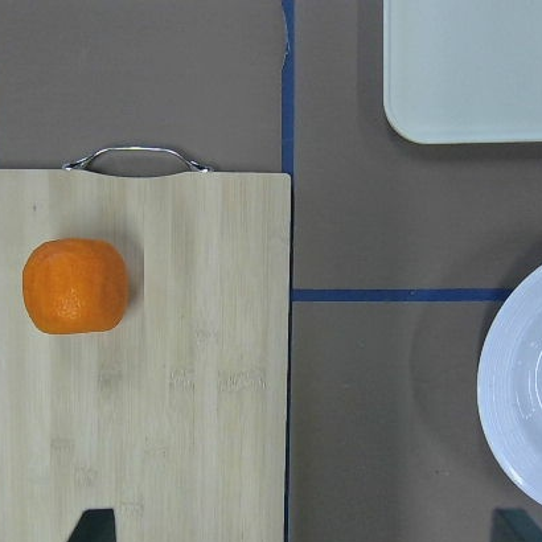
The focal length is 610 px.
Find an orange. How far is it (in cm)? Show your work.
Position in the image: (73, 276)
Edges: (23, 286), (127, 286)
Apparent size = 127 - 23 = 104 px
Physical size ≈ 7.1 cm
Depth = focal length * physical size / apparent size = 610 * 7.1 / 104 = 41.6 cm
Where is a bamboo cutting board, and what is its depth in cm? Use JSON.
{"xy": [152, 419], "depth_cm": 49.3}
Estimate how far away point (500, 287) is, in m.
0.492
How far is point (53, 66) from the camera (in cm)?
47.6
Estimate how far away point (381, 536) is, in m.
0.513
